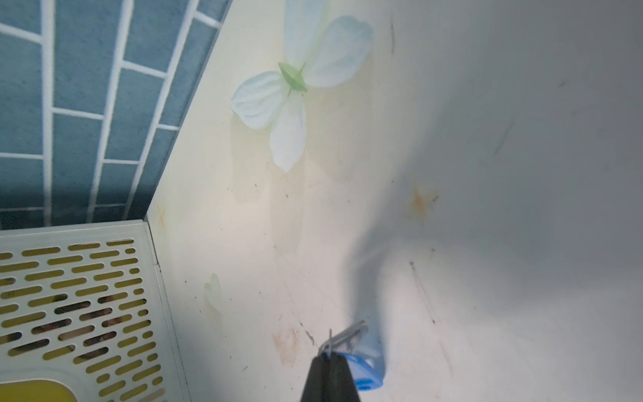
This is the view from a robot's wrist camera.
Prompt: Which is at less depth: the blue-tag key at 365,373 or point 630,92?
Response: point 630,92

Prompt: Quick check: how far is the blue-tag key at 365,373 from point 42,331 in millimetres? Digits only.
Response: 313

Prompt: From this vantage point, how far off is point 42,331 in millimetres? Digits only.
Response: 243

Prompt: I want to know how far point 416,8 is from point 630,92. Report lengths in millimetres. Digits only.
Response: 79

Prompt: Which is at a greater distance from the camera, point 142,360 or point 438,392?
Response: point 142,360

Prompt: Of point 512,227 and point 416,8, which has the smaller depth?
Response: point 512,227

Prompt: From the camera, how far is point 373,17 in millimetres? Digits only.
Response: 130

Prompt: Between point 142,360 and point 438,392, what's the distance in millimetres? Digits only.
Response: 318

